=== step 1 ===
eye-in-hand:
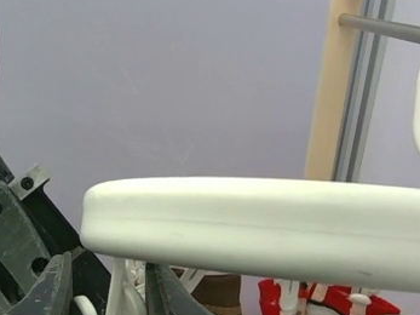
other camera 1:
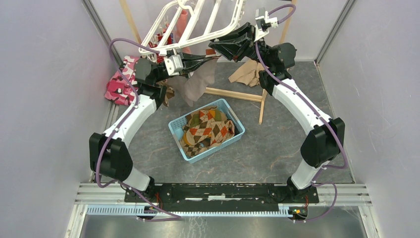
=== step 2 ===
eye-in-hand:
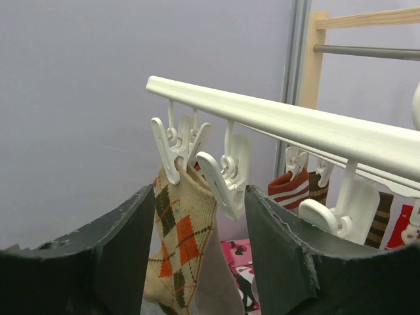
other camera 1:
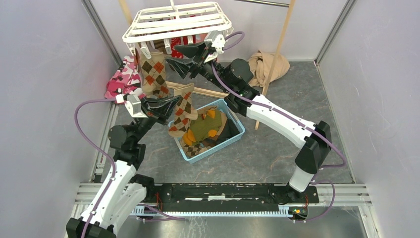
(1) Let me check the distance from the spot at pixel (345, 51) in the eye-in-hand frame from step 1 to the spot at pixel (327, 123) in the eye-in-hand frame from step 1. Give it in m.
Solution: 0.064 m
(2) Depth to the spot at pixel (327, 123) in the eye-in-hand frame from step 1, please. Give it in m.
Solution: 0.512 m
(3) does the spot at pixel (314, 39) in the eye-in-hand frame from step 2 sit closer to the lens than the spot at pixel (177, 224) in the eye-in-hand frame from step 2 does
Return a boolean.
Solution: false
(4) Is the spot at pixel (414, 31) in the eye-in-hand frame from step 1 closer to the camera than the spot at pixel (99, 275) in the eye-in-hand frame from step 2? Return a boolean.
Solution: false
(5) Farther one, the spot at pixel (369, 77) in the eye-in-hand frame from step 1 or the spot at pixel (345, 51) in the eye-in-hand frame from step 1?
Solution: the spot at pixel (369, 77) in the eye-in-hand frame from step 1
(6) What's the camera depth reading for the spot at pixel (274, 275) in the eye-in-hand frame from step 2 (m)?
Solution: 0.092 m
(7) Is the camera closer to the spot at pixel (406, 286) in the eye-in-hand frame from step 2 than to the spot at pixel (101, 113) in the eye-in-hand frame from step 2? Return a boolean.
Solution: true
